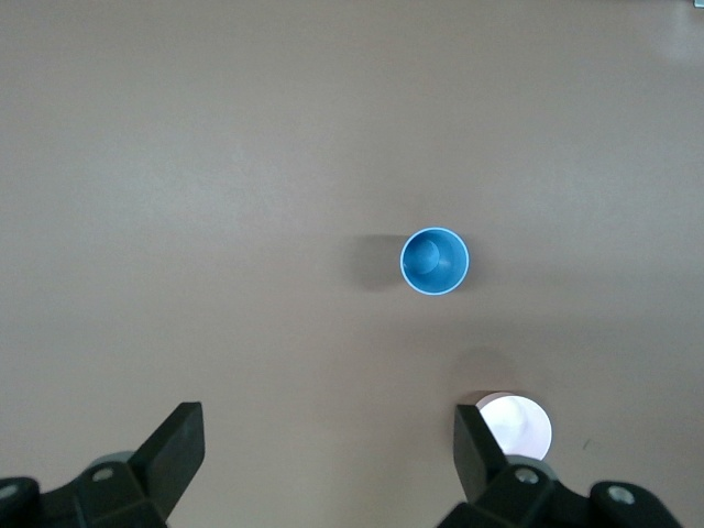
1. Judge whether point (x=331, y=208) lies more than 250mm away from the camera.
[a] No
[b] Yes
b
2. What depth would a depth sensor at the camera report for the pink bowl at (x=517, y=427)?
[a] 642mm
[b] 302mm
a
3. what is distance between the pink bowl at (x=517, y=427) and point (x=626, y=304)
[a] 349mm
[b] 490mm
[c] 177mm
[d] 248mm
d
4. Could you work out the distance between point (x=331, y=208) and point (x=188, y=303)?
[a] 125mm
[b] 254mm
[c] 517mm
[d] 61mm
b
